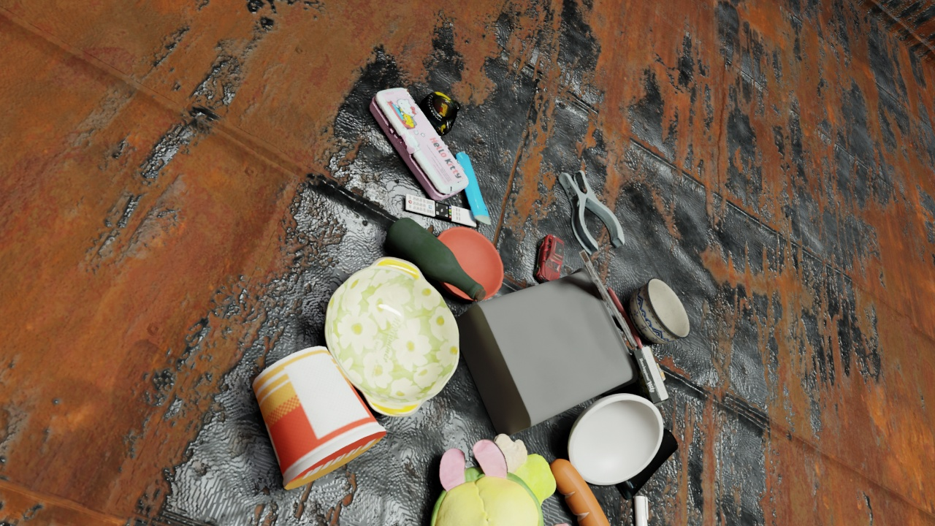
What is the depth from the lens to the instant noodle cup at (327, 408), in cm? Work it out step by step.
Opposite edges: (279, 359), (338, 467)
Real span parallel to the image plane ≈ 14.1 cm
Span in pixels = √((338 - 279)² + (467 - 359)²) = 123 px
Focal length ≈ 670 px
Depth = focal length · real span / span in pixels = 670 · 14.1 / 123 = 76.8 cm
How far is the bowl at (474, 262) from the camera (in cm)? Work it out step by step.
Opposite edges: (465, 226), (465, 299)
Real span parallel to the image plane ≈ 11.0 cm
Span in pixels = 299 - 226 = 73 px
Depth = focal length · real span / span in pixels = 670 · 11.0 / 73 = 101.0 cm
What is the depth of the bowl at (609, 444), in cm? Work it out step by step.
Opposite edges: (568, 438), (662, 438)
Real span parallel to the image plane ≈ 13.8 cm
Span in pixels = 662 - 568 = 94 px
Depth = focal length · real span / span in pixels = 670 · 13.8 / 94 = 98.4 cm
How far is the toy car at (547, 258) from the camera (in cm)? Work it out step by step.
Opposite edges: (549, 234), (543, 282)
Real span parallel to the image plane ≈ 8.2 cm
Span in pixels = √((549 - 543)² + (282 - 234)²) = 48 px
Depth = focal length · real span / span in pixels = 670 · 8.2 / 48 = 114.5 cm
